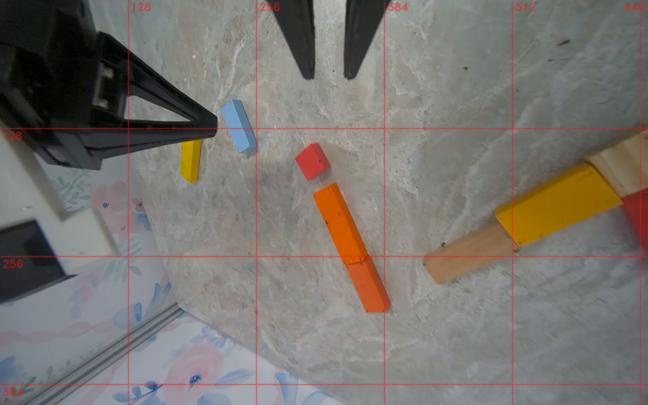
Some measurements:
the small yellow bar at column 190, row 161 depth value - 39 cm
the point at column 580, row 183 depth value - 15 cm
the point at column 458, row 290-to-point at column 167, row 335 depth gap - 39 cm
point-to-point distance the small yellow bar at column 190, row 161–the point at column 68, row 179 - 39 cm
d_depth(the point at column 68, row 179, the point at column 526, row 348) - 32 cm
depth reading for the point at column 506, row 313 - 21 cm
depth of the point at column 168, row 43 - 35 cm
